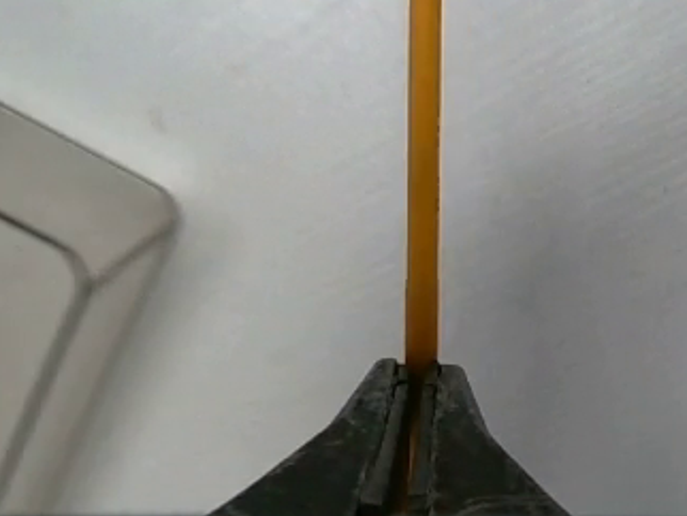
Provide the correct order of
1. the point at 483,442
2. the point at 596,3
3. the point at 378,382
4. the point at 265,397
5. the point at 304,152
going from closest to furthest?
the point at 483,442, the point at 378,382, the point at 596,3, the point at 304,152, the point at 265,397

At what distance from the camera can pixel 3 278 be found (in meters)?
0.26

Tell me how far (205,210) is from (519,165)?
3.47 inches

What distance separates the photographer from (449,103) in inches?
8.77

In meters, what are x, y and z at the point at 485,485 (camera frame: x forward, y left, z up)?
(0.087, -0.015, -0.024)

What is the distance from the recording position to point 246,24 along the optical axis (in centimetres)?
22.5

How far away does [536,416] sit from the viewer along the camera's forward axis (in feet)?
0.80

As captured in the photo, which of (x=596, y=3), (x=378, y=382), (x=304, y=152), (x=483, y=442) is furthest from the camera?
(x=304, y=152)

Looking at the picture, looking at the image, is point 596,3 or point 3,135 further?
point 3,135

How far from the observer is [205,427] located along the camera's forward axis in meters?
0.26

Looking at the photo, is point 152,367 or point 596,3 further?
point 152,367

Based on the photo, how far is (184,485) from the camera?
0.883 feet

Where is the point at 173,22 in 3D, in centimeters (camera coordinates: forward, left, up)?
(22.8, 4.4, 6.2)

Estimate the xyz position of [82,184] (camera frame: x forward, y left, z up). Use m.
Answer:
(0.242, 0.071, 0.020)

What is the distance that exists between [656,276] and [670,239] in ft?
0.04

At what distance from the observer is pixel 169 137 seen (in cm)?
23.7

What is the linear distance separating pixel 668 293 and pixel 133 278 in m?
0.15

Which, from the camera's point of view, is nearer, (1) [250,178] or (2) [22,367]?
(1) [250,178]

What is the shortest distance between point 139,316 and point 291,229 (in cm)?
5.4

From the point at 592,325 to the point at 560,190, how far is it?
0.04m

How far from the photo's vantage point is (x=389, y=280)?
23.9 cm

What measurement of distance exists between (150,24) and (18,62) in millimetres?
39

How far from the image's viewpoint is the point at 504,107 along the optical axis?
22.0 cm
